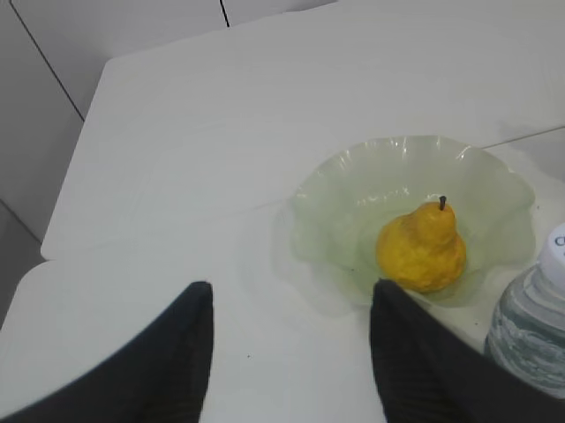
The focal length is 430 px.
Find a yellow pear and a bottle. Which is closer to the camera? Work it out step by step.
Yellow pear: pixel (420, 247), depth ≈ 35.3 cm
Bottle: pixel (524, 343), depth ≈ 23.3 cm
Depths: 23.3 < 35.3
Closer: bottle
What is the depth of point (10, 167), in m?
1.08
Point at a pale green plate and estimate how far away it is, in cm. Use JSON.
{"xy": [375, 181], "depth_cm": 48.1}
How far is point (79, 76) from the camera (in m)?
0.98
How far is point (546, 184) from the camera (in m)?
0.46
